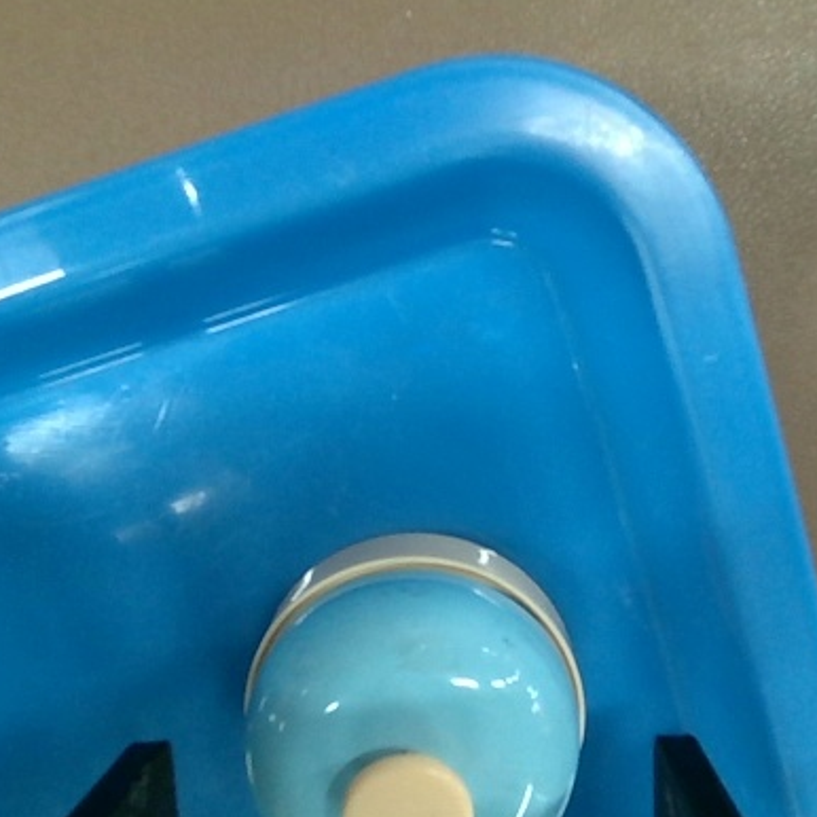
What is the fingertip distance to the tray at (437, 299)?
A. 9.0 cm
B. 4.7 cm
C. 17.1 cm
A. 9.0 cm
